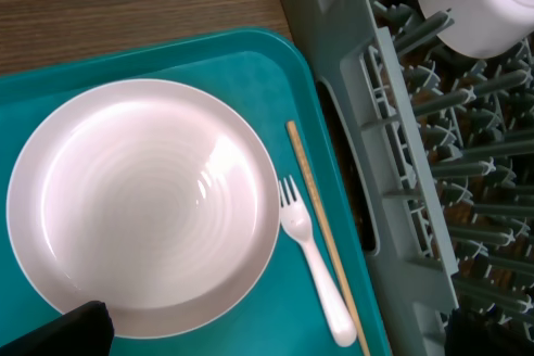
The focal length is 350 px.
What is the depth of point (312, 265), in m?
0.296
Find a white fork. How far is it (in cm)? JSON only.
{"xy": [296, 224], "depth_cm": 29.2}
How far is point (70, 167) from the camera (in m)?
0.249
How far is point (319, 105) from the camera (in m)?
0.286
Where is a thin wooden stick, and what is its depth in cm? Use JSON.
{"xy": [294, 135], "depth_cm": 29.2}
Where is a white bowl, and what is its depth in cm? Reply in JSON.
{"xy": [142, 199], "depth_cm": 26.5}
